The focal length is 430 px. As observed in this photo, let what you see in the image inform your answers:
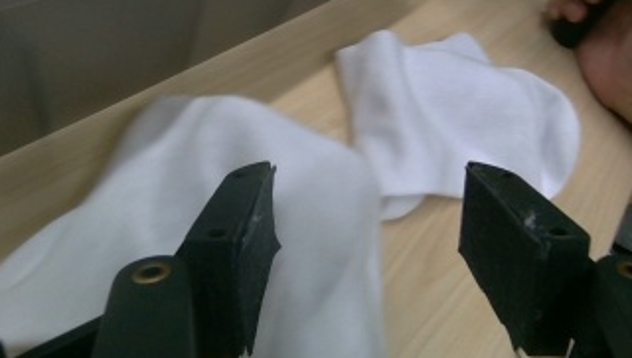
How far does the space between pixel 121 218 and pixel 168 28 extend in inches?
2.63

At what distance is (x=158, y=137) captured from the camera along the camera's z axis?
16.4 cm

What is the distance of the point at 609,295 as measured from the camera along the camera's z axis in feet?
0.198

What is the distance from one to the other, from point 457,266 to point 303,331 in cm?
8.0

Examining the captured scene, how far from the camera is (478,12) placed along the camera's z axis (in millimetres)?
305

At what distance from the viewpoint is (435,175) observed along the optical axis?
0.191 metres

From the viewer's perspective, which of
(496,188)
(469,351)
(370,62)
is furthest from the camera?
(370,62)

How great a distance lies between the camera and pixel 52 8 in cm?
10.5

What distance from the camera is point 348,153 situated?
192 millimetres

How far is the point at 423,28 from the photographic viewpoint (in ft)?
0.885

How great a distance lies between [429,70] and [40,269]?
0.183 meters

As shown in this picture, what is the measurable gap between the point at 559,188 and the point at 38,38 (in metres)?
0.248

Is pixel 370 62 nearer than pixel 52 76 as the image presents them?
No

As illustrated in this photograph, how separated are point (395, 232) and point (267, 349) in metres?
0.075

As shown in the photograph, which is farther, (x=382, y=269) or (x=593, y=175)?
(x=593, y=175)

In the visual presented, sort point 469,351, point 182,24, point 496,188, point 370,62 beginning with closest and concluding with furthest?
point 496,188, point 182,24, point 469,351, point 370,62

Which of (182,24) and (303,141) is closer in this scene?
(182,24)

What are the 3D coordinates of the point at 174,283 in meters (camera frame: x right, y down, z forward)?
(-0.021, 0.016, 0.065)

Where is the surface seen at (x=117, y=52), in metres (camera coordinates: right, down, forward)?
(-0.064, -0.041, 0.140)

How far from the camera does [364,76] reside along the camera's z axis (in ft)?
0.663

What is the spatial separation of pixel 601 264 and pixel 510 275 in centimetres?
1.6

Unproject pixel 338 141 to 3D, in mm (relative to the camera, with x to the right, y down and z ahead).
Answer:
(11, -17, 198)

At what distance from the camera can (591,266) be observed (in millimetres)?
67
